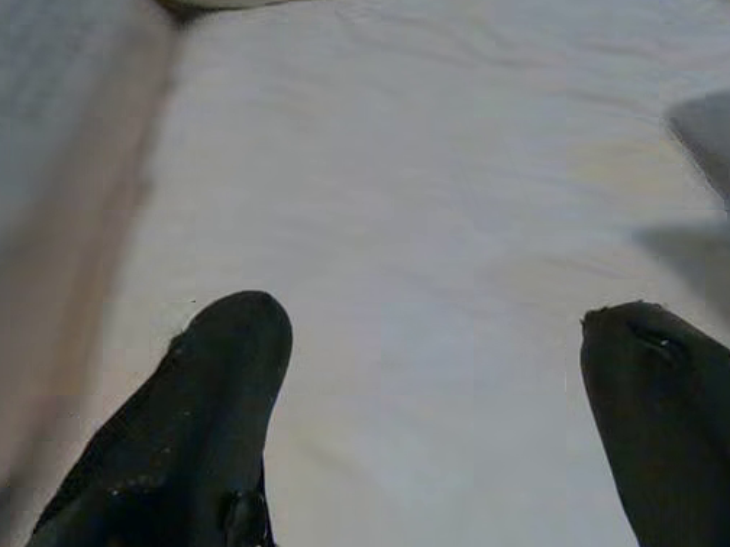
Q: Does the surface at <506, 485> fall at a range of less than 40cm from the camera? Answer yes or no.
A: Yes.
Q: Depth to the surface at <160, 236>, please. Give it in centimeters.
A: 53.1
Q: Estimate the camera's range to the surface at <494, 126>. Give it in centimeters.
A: 59.0
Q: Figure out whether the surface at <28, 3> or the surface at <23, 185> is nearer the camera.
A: surface at <23, 185>
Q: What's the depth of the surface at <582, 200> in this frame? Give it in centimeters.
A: 48.2
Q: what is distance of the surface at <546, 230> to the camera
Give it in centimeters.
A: 45.9
